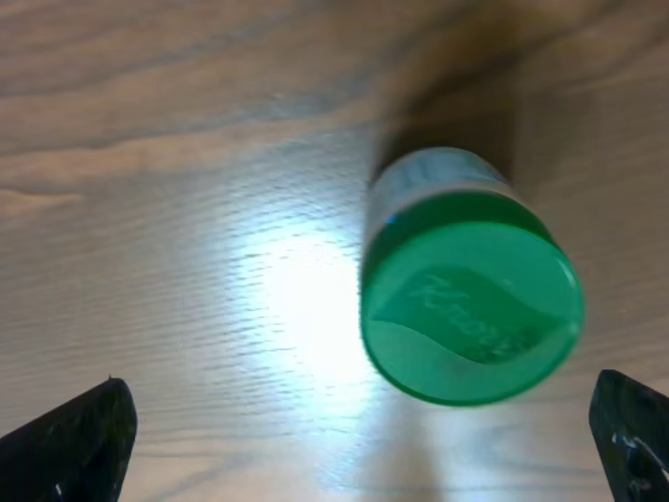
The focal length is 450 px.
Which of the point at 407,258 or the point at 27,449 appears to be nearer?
the point at 27,449

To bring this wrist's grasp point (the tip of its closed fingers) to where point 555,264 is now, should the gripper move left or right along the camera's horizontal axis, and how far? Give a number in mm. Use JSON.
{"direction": "right", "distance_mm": 56}

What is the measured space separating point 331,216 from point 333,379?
0.322 feet

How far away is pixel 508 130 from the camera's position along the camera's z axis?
0.186m

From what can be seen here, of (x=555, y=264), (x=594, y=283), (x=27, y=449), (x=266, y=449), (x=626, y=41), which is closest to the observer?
(x=27, y=449)

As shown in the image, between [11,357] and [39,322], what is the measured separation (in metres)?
0.035

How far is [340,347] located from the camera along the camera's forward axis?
9.60 inches

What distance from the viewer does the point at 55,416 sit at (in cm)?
7.8

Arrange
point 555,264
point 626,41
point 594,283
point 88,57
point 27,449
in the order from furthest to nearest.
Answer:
1. point 594,283
2. point 88,57
3. point 626,41
4. point 555,264
5. point 27,449

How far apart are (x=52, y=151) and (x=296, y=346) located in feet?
0.489

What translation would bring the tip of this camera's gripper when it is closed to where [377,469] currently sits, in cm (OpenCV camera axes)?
(2.3, 10.3, 18.8)

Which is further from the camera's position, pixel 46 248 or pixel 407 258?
pixel 46 248

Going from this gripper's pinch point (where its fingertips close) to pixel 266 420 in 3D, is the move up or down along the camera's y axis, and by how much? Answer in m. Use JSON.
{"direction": "down", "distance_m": 0.067}

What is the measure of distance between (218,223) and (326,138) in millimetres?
67

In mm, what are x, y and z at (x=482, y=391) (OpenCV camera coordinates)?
(47, 44, 140)

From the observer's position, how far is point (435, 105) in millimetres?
185

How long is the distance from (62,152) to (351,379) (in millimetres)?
183

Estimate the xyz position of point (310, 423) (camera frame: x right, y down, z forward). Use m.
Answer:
(-0.014, 0.102, 0.270)

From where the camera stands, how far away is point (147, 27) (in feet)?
0.596

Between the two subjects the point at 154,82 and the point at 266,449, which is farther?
the point at 266,449

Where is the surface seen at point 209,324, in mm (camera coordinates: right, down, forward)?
(-66, 39, 244)

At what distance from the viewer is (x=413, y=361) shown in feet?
0.452

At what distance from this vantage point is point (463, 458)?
0.272 meters

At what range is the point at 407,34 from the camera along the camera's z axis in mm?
174

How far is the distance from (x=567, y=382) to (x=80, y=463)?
23.7 cm

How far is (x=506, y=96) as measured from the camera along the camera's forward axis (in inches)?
7.11

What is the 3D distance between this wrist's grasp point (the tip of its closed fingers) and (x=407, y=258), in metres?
0.047
